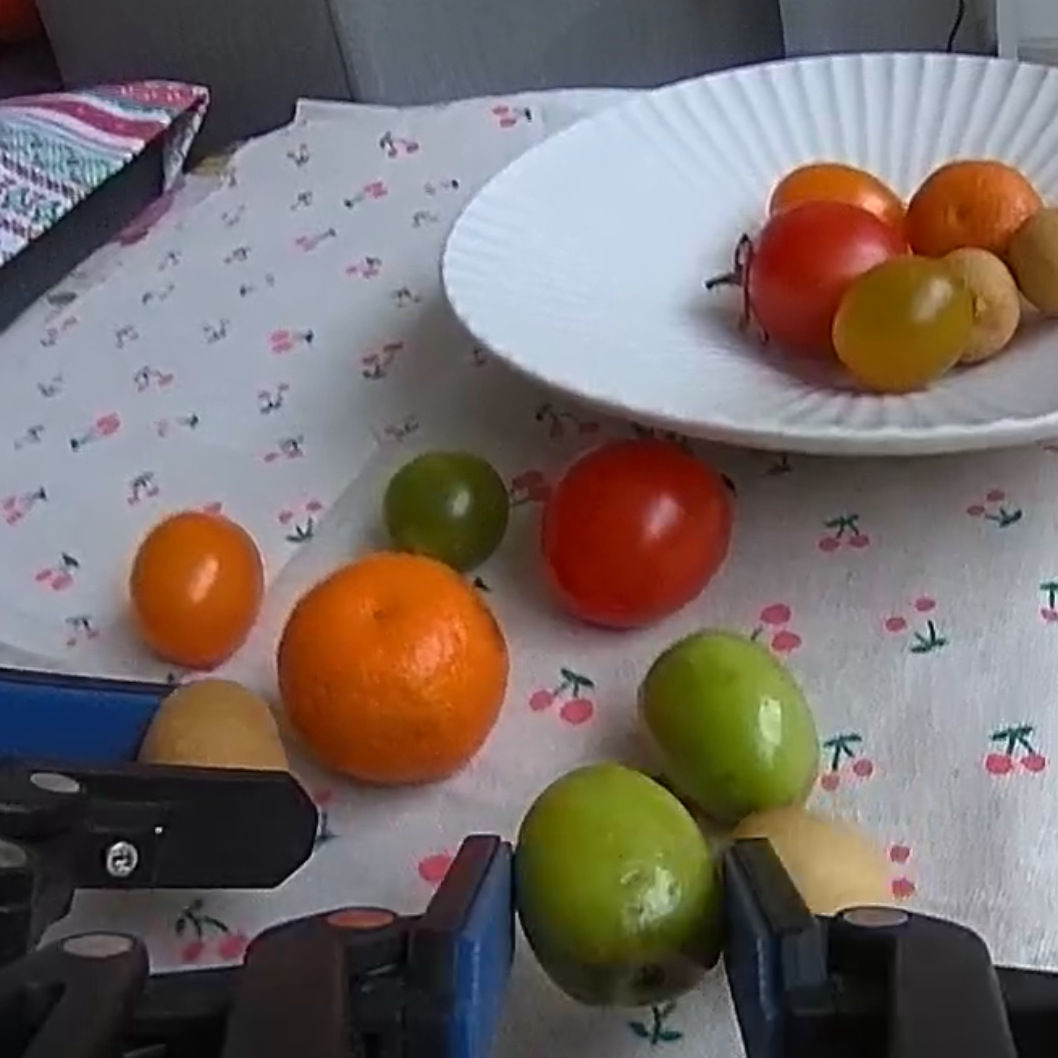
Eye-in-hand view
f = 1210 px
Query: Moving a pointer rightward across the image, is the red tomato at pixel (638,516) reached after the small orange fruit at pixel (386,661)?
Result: yes
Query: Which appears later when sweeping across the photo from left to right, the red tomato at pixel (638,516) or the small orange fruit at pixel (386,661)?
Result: the red tomato
